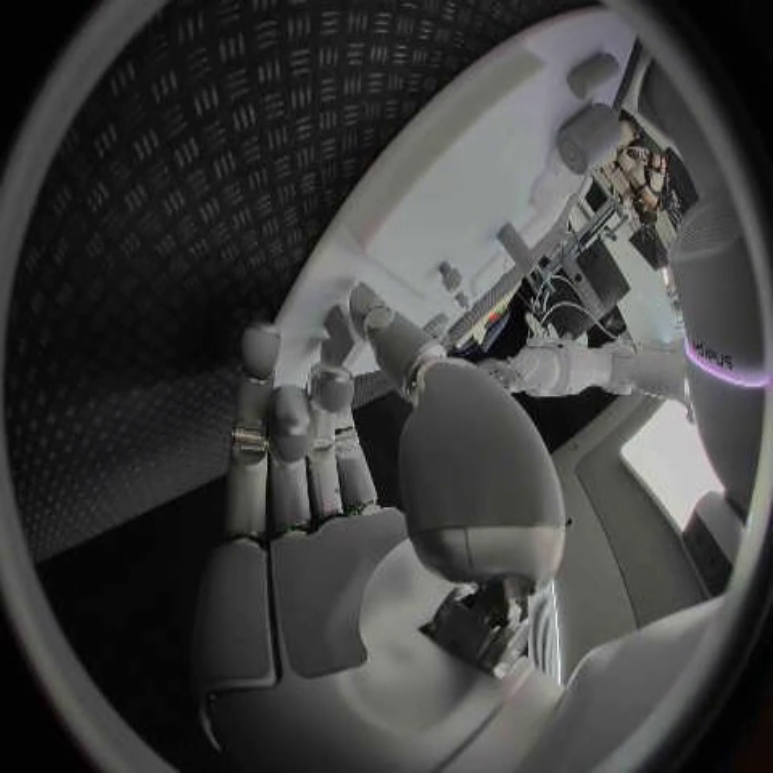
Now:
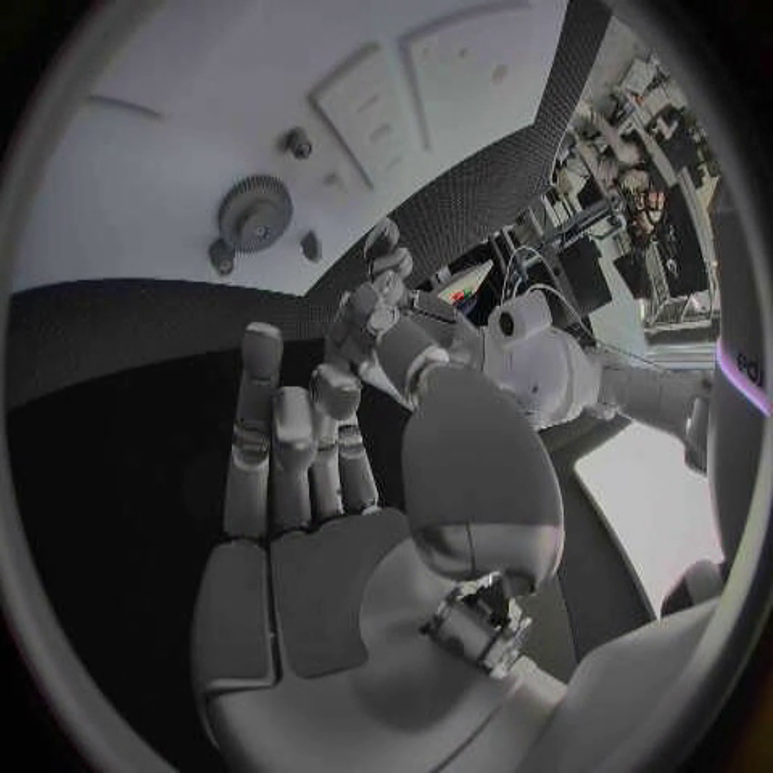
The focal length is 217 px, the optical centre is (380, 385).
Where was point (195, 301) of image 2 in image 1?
[374, 379]
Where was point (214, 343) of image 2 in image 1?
[362, 402]
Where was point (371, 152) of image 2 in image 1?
[481, 286]
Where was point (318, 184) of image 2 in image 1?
[455, 307]
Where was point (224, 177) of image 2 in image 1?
[428, 318]
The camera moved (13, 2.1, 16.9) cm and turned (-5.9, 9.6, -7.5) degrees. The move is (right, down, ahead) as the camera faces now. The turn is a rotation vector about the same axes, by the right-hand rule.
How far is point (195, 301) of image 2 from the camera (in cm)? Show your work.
Same point in image 1: (374, 379)
Lens distortion: too large to triangulate
Depth by eye ≈ 17.2 cm
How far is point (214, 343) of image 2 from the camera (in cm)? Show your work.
Same point in image 1: (362, 402)
Lens distortion: too large to triangulate
Depth by eye ≈ 25.9 cm
